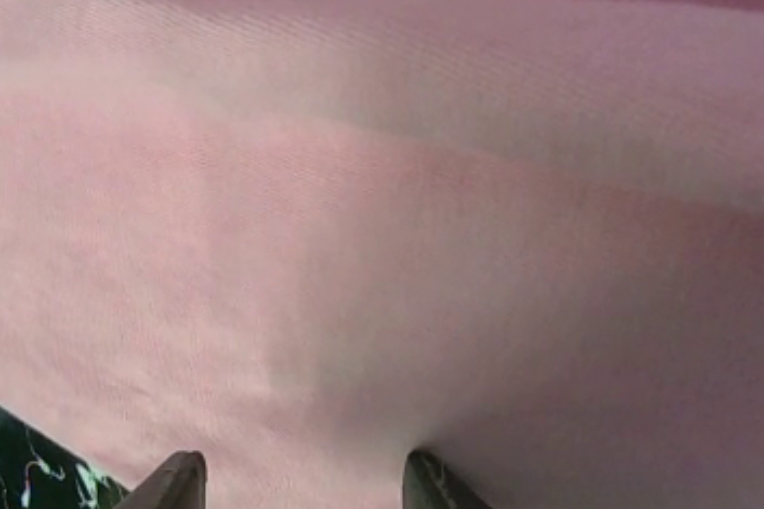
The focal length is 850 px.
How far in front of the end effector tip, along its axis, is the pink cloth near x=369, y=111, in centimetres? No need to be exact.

2 cm

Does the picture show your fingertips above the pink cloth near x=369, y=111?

no

